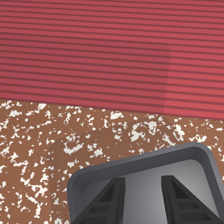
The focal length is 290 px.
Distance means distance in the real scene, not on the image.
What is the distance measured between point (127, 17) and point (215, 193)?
4.784ft

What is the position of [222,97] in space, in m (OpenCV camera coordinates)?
(0.542, -0.073, 1.400)

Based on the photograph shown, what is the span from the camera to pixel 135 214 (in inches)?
18.27

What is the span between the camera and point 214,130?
50.6cm

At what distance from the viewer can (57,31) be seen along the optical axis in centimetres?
175.1

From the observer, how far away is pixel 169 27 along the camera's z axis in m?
1.64

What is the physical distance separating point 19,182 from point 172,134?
0.28m

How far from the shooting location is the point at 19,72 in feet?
5.44

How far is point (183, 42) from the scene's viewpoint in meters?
1.58

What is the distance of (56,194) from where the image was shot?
504 mm

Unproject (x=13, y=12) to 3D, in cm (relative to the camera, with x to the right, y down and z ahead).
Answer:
(-59.4, -60.1, 187.0)

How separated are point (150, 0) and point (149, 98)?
2.171 feet

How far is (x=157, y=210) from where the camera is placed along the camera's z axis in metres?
0.46

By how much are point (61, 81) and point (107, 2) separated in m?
0.59

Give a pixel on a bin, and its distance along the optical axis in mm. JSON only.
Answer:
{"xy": [147, 187], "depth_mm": 479}
